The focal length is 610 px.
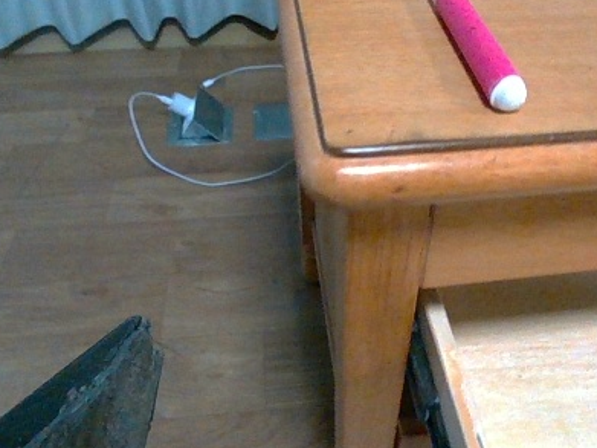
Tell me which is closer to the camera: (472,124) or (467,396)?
(472,124)

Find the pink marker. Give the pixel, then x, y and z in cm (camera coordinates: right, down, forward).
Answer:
[472, 32], at (8.0, -8.8, 27.5)

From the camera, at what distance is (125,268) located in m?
0.909

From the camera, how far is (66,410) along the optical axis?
0.254 ft

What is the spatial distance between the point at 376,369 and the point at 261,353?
463mm

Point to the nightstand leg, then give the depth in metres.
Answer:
(373,367), 0.344 metres

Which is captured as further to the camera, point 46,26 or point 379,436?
point 46,26

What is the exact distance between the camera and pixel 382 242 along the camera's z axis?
27.1 centimetres

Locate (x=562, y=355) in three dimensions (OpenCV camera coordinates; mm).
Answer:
(175, 87, 392)

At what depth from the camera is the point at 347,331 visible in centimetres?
32.0

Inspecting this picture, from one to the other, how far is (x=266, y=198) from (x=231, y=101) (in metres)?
0.296

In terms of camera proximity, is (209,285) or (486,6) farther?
(209,285)

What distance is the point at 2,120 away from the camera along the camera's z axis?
3.871 feet

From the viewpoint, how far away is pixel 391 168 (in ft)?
0.759

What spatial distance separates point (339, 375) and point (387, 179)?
0.174 metres

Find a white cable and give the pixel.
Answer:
(148,156)

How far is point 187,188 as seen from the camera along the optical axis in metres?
1.031

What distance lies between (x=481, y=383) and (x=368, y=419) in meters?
0.076

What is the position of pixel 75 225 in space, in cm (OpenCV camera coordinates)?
(-34.6, 0.2, 97.5)

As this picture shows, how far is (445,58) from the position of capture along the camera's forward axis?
0.934 ft
